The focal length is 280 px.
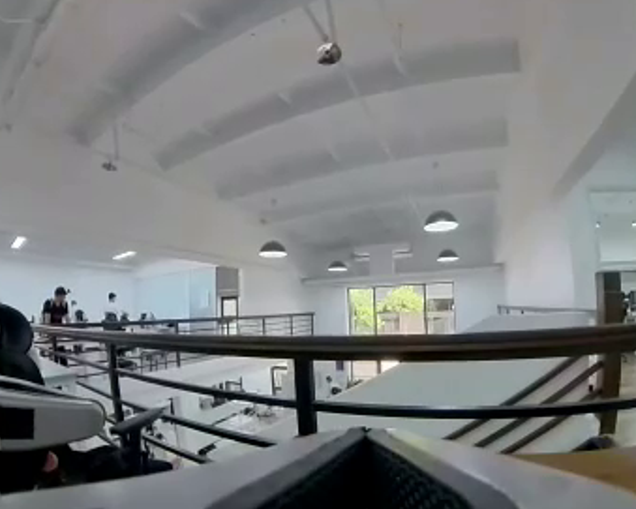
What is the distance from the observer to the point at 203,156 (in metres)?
4.871

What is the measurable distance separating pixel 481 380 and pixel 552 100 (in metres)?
2.619

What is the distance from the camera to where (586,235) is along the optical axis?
2380 millimetres

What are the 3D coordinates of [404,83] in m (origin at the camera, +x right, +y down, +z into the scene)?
(0.993, -2.148, 3.210)

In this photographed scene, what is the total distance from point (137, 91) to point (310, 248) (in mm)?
4595

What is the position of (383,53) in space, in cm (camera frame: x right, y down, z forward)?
(66.7, -232.8, 291.9)

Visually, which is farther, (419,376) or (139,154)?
(139,154)

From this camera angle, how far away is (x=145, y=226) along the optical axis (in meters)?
5.037

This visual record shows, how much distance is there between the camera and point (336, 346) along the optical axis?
2.765 feet

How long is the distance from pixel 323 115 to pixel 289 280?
3.700 meters

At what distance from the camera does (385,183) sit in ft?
18.019

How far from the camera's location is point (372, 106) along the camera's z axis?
3.736m

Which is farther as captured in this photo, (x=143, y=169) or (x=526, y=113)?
(x=143, y=169)

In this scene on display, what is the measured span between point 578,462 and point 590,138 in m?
2.145

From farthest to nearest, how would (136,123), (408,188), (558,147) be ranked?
1. (408,188)
2. (136,123)
3. (558,147)

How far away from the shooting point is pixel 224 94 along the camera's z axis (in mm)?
3606

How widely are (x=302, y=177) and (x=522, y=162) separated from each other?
144.78 inches

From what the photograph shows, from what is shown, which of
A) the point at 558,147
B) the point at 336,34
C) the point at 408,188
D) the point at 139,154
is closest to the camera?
the point at 558,147

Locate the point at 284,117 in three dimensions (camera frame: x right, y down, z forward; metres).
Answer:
(-0.502, -1.915, 3.901)

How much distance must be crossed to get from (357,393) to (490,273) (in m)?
4.227

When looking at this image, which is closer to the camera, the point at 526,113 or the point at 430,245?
the point at 526,113

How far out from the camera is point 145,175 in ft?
16.613

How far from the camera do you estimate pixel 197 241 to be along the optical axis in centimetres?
567.0
